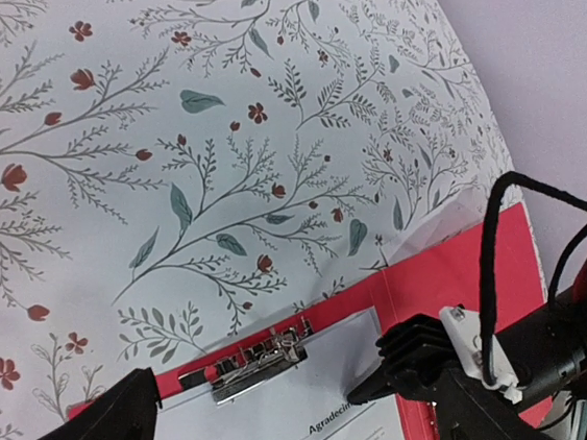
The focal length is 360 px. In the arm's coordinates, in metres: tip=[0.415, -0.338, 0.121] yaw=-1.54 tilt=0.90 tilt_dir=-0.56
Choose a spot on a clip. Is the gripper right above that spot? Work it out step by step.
Clip: pixel (247, 363)
Where the gripper would land: (177, 346)
Offset right in the picture ≈ 0.043 m
Offset up in the picture ≈ -0.011 m
Picture right, in the arm's axes = (cos(yaw), sin(yaw)) = (cos(-1.54), sin(-1.54)) = (0.031, -1.000)
Picture up, in the arm's axes = (-sin(yaw), cos(yaw)) = (1.000, 0.031)
Move = offset right × picture right + offset up × picture up = 0.043 × (0.031, -1.000) + (-0.011) × (1.000, 0.031) = (-0.010, -0.043) m
New position = tip + move = (0.415, -0.338) + (-0.010, -0.043) = (0.405, -0.381) m
Length of the move = √((-0.010)² + (-0.043)²) = 0.044 m
Lined up (within 0.02 m)? 0.044 ≥ 0.02, so no
